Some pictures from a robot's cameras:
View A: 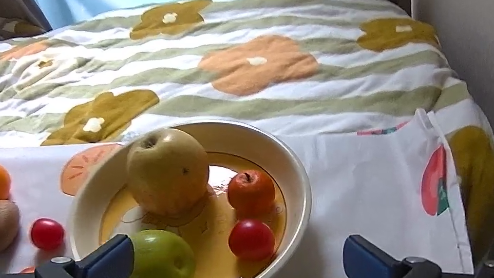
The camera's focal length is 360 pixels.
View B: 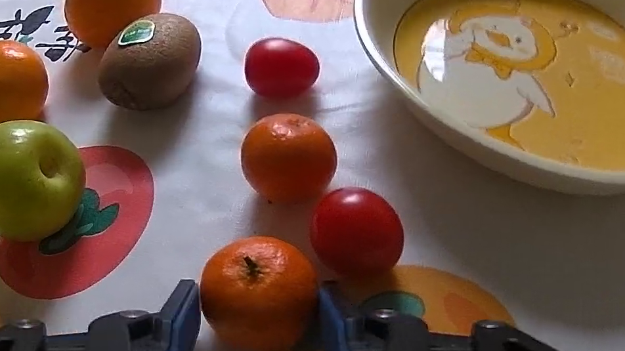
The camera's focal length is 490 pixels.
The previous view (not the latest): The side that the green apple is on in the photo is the left.
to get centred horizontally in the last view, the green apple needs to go right.
